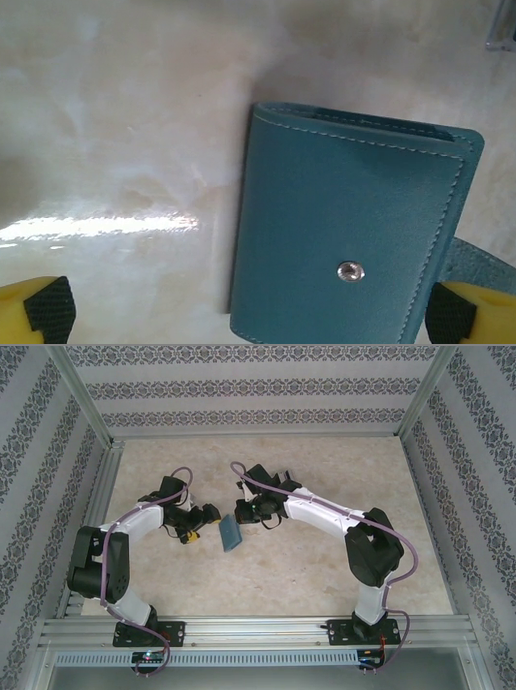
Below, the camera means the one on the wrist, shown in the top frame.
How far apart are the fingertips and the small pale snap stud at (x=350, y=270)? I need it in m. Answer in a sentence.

The distance from the fingertips to the small pale snap stud at (x=350, y=270) is 0.058 metres.

